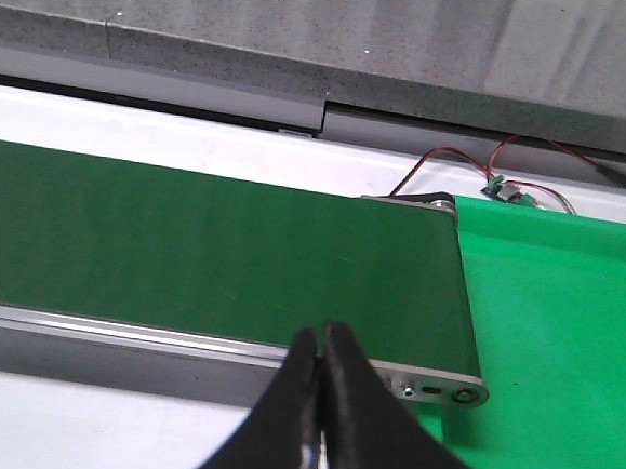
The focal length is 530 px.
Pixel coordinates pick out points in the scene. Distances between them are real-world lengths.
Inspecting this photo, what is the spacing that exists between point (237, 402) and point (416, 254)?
15.8cm

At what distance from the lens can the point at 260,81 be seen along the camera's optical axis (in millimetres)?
541

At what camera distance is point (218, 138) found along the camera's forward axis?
56.7cm

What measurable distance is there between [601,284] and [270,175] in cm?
32.2

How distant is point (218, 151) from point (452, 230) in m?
0.263

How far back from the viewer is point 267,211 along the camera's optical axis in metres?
0.393

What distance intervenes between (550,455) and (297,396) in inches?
12.98

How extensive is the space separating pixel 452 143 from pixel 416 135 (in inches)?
1.58

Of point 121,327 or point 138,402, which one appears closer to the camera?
point 121,327

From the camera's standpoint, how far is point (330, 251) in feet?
1.223

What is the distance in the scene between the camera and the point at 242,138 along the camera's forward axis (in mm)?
573

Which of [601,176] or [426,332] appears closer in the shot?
[426,332]

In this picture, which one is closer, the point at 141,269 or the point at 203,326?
the point at 203,326

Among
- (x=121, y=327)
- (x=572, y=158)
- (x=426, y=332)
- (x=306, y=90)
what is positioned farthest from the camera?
(x=572, y=158)

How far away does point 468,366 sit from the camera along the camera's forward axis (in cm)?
31.5

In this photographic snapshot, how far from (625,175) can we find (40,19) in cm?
63.0

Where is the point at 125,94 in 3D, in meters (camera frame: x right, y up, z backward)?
(-0.202, 0.152, -0.578)

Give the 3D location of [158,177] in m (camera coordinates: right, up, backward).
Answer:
(-0.117, 0.043, -0.403)

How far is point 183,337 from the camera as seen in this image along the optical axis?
1.011 ft

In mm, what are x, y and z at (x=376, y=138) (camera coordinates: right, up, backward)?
(71, 106, -588)

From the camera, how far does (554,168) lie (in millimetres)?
591

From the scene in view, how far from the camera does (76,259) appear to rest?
1.100 ft

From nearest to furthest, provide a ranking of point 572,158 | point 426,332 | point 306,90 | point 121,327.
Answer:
1. point 121,327
2. point 426,332
3. point 306,90
4. point 572,158
